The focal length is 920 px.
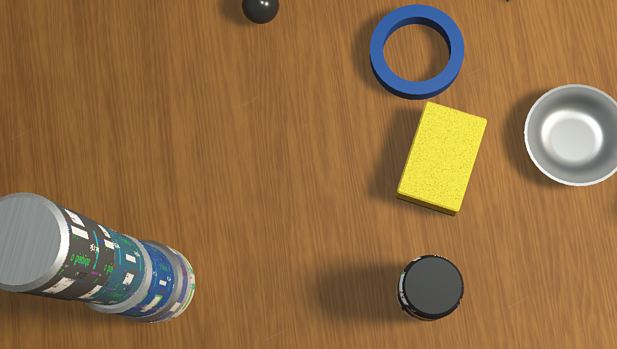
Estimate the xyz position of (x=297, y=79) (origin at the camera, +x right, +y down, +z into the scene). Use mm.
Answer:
(-12, -109, 1051)

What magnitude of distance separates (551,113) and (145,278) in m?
0.48

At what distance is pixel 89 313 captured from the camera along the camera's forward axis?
1.01 meters

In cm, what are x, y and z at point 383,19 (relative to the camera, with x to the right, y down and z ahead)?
(8.5, -17.5, 103.3)

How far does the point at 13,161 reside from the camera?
1052 mm

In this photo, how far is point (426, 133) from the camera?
990 mm

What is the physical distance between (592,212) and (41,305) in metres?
0.62

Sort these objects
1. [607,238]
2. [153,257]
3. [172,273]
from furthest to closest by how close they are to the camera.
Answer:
[607,238], [172,273], [153,257]

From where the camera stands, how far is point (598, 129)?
101.6 centimetres

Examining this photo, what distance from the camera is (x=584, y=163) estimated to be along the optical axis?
1010 mm

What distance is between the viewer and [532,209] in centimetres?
100.8

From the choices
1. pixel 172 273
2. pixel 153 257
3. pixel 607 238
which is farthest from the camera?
pixel 607 238

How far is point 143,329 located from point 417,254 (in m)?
0.31

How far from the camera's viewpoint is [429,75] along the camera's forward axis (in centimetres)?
104.3

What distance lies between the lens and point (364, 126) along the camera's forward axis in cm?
103.7

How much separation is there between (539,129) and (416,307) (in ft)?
0.89

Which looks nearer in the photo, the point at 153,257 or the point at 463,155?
the point at 153,257

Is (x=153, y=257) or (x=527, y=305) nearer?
(x=153, y=257)

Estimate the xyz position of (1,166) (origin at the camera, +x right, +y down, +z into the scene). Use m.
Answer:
(-0.353, -0.009, 1.052)

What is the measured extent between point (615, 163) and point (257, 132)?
1.295ft

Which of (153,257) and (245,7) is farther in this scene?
(245,7)

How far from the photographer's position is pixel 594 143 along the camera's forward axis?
1014 millimetres

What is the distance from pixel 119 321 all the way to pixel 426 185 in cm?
36.8
